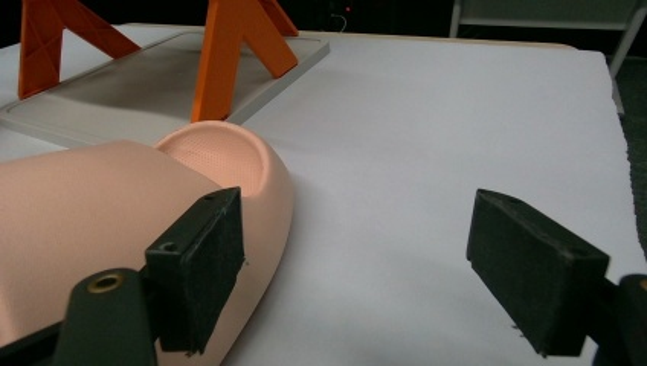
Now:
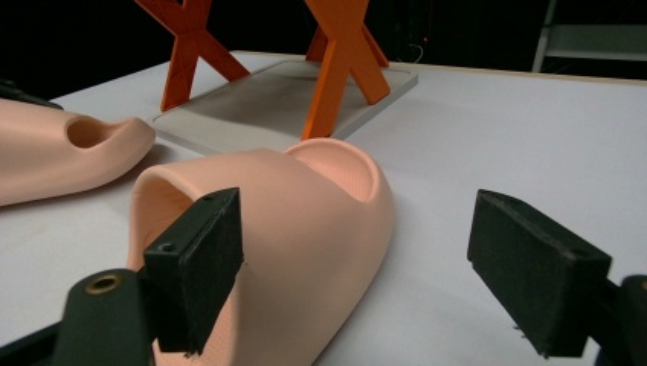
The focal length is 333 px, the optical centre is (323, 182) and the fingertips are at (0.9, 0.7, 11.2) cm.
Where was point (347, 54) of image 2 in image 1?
[236, 19]
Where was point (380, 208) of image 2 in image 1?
[272, 200]
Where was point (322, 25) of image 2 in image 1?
out of view
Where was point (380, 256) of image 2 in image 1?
[278, 255]
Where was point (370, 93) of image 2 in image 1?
[273, 65]
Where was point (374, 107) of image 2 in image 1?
[280, 80]
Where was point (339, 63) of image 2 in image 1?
[227, 30]
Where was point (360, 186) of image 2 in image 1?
[251, 176]
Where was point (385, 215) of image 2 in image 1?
[280, 208]
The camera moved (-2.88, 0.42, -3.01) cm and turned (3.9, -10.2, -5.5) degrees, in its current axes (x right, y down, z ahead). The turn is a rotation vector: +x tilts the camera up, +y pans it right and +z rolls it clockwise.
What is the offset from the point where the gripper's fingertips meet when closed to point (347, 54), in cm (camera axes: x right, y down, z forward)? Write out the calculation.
Match in image 1: (236, 19)
Lens distortion: small
Corrected for the turn = (236, 19) rotated by (-3.9, 10.2, 5.5) degrees = (313, 46)
Shift in x = 313 - 347 = -34 px
Pixels from centre = 313 - 323 = -10 px
Depth = (focal length * move right - pixels from centre * move ahead) / shift = (333 * (-2.88) - (-10) * (-3.01)) / (-34) = (-959.04 - 30.1) / (-34) = -989.14 / (-34) = 29.1 cm
Right of the camera = (x - centre x) * depth / focal length = (347 - 323) * 29.1 / 333 = 2.1 cm
Down from the camera = (y - centre y) * depth / focal length = (54 - 182) * 29.1 / 333 = -11.2 cm
From the fingertips = (right, down, depth) - fingertips = (2.1, -11.2, 29.1) - (0.9, 0.7, 11.2) = (1.2, -11.9, 17.9) cm
Between the fingers? no
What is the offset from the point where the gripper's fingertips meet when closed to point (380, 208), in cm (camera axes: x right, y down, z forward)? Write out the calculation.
Match in image 1: (272, 200)
Lens distortion: small
Corrected for the turn = (272, 200) rotated by (-3.9, 10.2, 5.5) degrees = (329, 220)
Shift in x = 329 - 380 = -51 px
Pixels from centre = 329 - 323 = 6 px
Depth = (focal length * move right - pixels from centre * move ahead) / shift = (333 * (-2.88) - 6 * (-3.01)) / (-51) = (-959.04 - (-18.06)) / (-51) = -940.98 / (-51) = 18.5 cm
Right of the camera = (x - centre x) * depth / focal length = (380 - 323) * 18.5 / 333 = 3.2 cm
Down from the camera = (y - centre y) * depth / focal length = (208 - 182) * 18.5 / 333 = 1.4 cm
From the fingertips = (right, down, depth) - fingertips = (3.2, 1.4, 18.5) - (0.9, 0.7, 11.2) = (2.3, 0.7, 7.3) cm
Between the fingers? no
